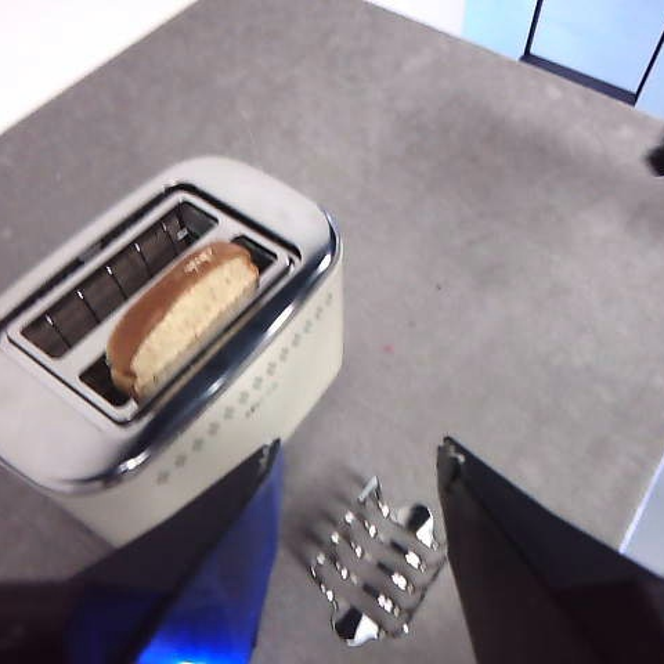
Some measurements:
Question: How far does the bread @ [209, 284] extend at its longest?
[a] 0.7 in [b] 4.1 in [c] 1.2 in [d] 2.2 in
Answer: b

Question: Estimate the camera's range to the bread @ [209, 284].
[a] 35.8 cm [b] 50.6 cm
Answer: a

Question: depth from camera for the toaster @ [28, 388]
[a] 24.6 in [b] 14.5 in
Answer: b

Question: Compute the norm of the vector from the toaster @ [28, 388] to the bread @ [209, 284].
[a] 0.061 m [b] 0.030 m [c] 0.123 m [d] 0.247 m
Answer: c

